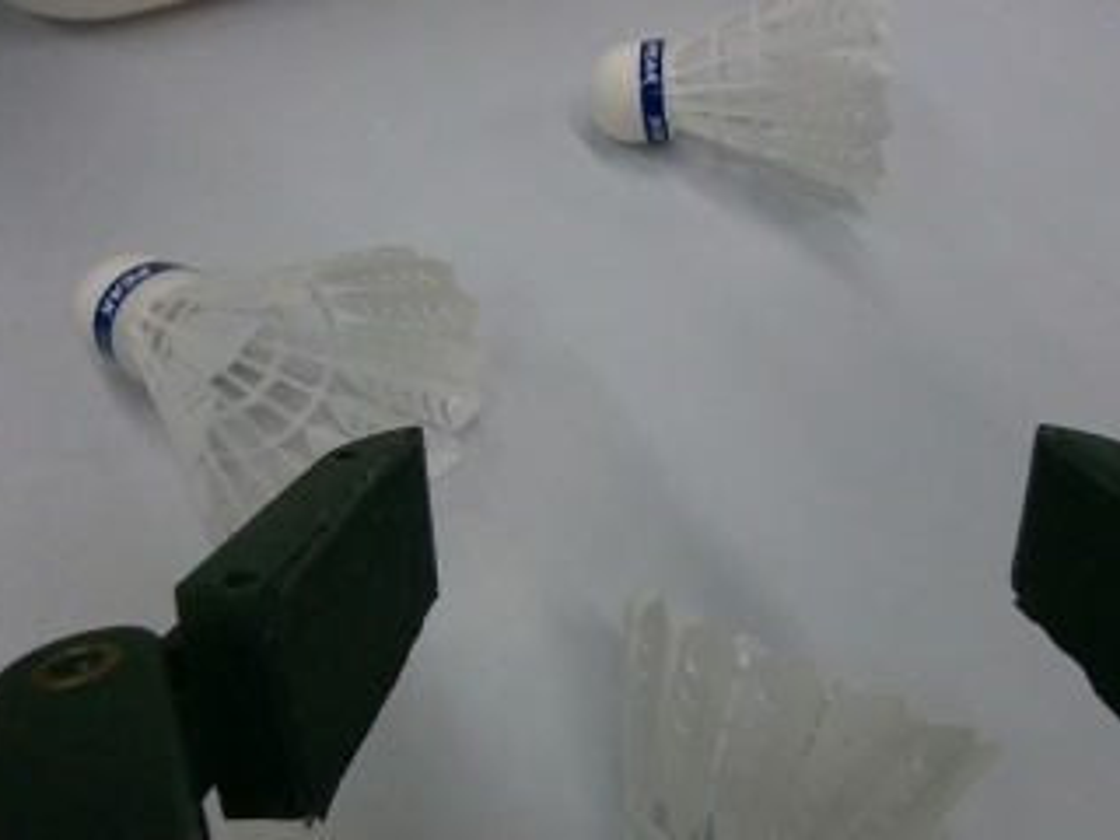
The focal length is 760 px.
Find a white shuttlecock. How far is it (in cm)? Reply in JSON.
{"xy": [771, 82], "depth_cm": 18.5}
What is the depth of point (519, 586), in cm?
15.7
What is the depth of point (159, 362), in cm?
14.2
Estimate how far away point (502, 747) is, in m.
0.14
